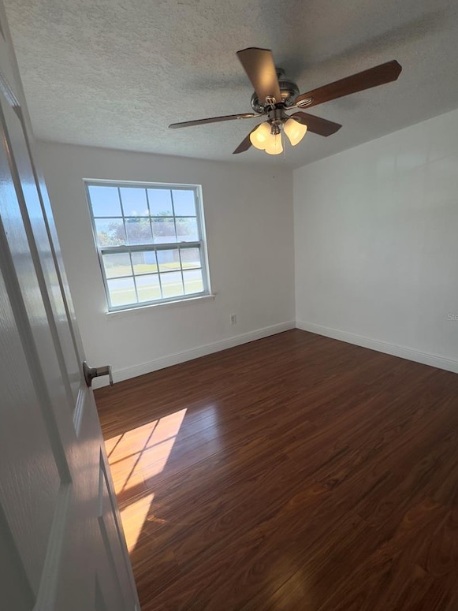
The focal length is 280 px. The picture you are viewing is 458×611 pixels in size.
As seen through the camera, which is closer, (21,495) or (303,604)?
(21,495)

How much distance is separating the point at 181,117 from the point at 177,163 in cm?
97

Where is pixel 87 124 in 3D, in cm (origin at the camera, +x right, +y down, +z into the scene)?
(-106, -136, 218)

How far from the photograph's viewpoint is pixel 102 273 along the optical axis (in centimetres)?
286

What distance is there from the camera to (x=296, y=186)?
12.8ft

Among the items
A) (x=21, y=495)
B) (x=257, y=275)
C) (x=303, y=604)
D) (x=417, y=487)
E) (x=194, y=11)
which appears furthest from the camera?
(x=257, y=275)

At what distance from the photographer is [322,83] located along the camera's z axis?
1.87 metres

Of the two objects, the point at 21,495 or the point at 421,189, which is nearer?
the point at 21,495

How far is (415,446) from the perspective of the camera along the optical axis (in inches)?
70.5

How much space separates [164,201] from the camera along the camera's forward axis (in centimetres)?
311

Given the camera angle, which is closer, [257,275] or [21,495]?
[21,495]

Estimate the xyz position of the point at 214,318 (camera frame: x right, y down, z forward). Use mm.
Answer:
(-190, 181, 3565)

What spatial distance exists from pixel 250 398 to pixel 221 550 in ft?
4.26

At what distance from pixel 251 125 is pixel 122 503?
283 centimetres

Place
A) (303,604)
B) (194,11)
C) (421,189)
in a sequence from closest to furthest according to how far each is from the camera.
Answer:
(303,604)
(194,11)
(421,189)

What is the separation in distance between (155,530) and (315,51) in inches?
105

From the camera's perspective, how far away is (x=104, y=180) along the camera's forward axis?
277cm

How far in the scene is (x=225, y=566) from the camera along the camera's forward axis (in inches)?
47.4

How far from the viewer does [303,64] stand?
5.42 feet

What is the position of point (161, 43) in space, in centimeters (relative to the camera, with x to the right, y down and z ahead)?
(-33, -127, 141)

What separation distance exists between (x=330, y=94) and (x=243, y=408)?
2222mm

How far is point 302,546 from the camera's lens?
126 cm

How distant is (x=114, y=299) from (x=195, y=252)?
1066 mm
